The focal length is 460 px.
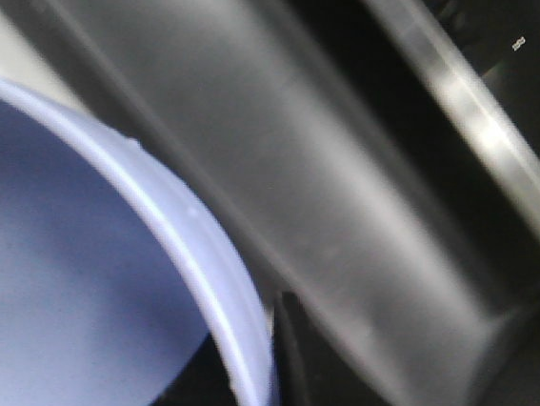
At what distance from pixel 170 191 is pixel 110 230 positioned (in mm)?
58

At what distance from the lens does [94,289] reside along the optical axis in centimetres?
15.2

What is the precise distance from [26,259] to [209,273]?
0.099 meters

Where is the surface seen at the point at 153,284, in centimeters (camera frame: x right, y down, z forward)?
(-3.7, 2.6, 14.8)

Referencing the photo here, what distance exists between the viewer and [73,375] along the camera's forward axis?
0.152 metres

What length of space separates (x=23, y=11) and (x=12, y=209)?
0.189m

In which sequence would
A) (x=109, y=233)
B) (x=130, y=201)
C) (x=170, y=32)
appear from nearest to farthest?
(x=130, y=201) → (x=109, y=233) → (x=170, y=32)

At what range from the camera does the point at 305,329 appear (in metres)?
0.095

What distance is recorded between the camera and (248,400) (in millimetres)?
74

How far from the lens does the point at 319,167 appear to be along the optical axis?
299mm

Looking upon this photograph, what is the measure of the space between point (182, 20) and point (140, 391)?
216 millimetres

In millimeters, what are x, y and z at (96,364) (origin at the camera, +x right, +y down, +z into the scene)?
(-56, 52, 152)

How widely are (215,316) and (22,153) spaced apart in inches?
3.67

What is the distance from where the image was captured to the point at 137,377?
0.150m

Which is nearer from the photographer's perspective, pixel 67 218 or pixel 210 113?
pixel 67 218

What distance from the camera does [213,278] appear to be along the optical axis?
8.3 centimetres

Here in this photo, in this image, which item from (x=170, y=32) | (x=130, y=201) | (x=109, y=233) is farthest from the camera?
(x=170, y=32)

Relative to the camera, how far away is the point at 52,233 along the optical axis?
15.0 cm

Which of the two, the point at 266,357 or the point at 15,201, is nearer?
the point at 266,357

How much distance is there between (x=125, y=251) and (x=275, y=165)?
159mm

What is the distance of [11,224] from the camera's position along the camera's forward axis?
0.490 ft

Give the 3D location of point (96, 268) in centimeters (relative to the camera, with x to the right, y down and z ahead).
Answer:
(-5.6, 2.1, 15.1)

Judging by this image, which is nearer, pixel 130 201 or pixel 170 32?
pixel 130 201
